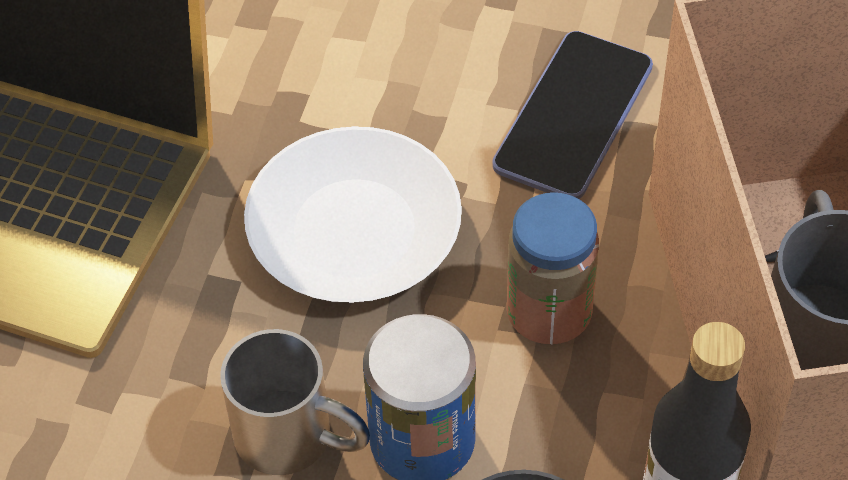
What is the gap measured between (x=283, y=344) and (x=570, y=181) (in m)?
0.28

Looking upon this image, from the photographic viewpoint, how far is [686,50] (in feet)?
3.99

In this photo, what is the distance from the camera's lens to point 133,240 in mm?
1379

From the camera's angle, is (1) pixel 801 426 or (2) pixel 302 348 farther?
(2) pixel 302 348

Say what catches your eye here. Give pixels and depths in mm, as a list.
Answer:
- mug (815, 283): 1264 mm
- phone (573, 115): 1445 mm

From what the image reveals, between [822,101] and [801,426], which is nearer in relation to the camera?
[801,426]

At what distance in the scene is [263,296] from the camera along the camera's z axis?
1.36m

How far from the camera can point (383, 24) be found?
1.51 meters

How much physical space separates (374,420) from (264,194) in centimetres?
24.5

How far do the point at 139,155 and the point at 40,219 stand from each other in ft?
0.30

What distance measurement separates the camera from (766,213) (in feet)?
4.57

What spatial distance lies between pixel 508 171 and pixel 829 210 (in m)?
0.30

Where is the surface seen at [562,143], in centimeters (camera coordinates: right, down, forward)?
(10.8, -7.5, 142.9)

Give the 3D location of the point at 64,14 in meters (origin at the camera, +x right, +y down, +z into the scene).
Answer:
(-0.270, -0.170, 1.382)

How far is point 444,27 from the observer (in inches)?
59.52

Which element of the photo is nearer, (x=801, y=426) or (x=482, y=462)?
(x=801, y=426)

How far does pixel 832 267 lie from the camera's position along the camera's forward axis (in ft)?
4.08

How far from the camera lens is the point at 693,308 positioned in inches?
51.32
